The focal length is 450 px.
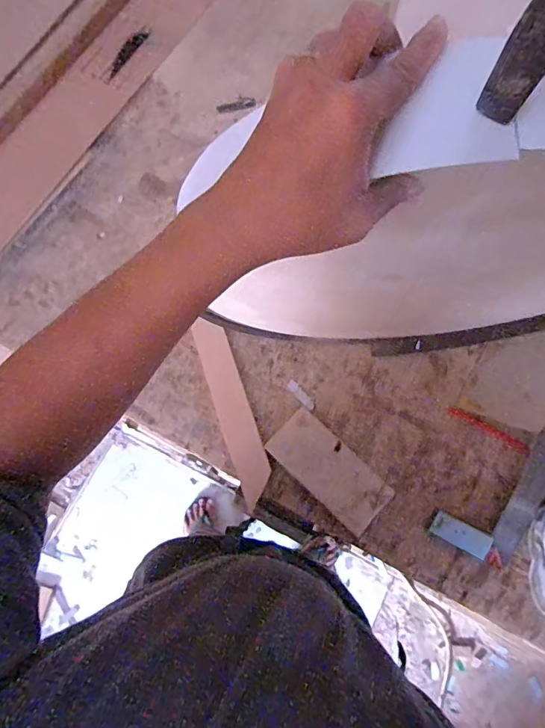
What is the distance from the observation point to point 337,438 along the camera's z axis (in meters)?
0.692

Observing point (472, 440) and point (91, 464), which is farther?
point (91, 464)

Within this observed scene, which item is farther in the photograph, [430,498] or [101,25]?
[101,25]

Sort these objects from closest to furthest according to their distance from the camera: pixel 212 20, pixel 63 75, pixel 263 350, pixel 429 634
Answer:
pixel 263 350, pixel 63 75, pixel 212 20, pixel 429 634

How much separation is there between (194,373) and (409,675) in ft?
3.806

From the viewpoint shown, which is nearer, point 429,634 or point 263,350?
point 263,350

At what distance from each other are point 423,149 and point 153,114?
71.6 cm

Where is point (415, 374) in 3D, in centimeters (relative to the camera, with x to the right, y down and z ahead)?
(23.0, 1.6, 73.0)

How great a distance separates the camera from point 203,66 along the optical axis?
87.7 centimetres

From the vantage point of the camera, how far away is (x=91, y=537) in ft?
4.372

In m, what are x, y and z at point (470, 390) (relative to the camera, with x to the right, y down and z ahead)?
(0.317, 0.042, 0.724)

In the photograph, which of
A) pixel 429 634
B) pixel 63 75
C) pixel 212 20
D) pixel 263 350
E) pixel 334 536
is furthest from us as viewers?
pixel 429 634

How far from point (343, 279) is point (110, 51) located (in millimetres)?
621

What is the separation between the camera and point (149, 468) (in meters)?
1.388

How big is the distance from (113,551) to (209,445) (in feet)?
2.853

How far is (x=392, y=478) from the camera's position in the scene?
680 millimetres

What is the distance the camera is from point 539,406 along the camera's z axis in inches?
26.83

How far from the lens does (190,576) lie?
1.513 ft

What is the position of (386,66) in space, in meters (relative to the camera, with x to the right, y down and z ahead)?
(0.065, -0.170, 0.259)

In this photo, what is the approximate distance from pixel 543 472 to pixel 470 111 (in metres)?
0.585

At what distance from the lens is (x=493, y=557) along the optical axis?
2.135 ft

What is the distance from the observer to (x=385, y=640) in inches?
51.07

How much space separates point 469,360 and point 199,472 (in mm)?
930
